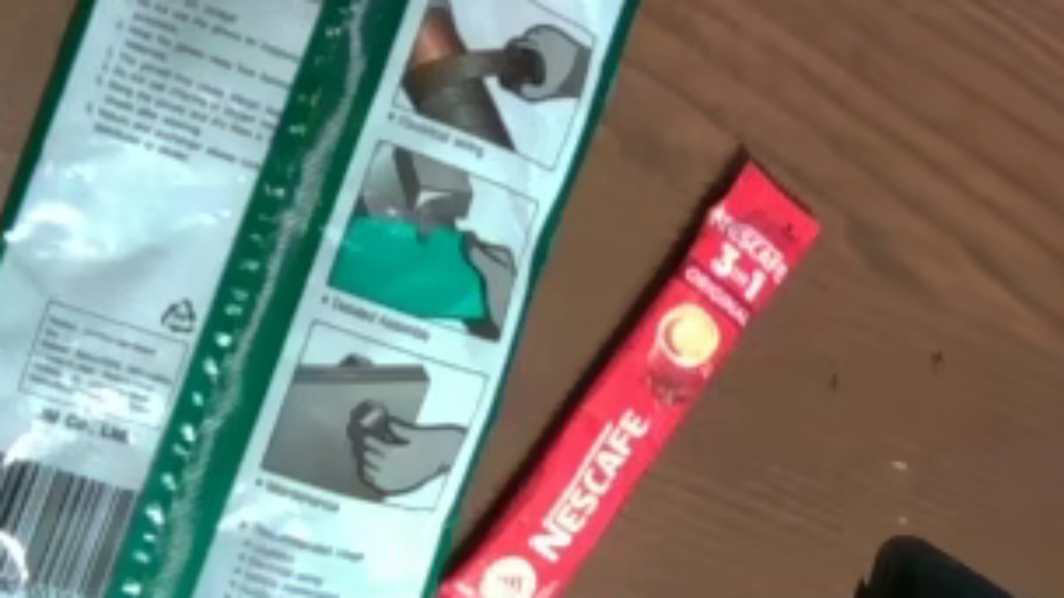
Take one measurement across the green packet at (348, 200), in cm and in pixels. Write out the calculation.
True size: about 13.1 cm
Edge pixels: (49, 96), (541, 268)
Size in pixels = sqrt((541 - 49)^2 + (268 - 96)^2) = 521 px
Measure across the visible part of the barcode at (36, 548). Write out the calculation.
True size: about 3.0 cm
Edge pixels: (24, 591), (60, 470)
Size in pixels = sqrt((60 - 24)^2 + (591 - 470)^2) = 126 px
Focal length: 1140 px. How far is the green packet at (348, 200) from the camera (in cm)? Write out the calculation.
Depth = focal length * true size / size in pixels = 1140 * 13.1 / 521 = 28.7 cm
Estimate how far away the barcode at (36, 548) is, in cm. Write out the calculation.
Depth = focal length * true size / size in pixels = 1140 * 3.0 / 126 = 27.1 cm
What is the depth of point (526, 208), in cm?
29.6
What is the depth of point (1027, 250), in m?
0.362
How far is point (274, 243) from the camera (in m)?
0.278
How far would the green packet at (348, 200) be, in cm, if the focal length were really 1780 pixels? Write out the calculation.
Depth = focal length * true size / size in pixels = 1780 * 13.1 / 521 = 44.8 cm
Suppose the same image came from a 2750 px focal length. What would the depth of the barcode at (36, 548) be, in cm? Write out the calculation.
Depth = focal length * true size / size in pixels = 2750 * 3.0 / 126 = 65.5 cm
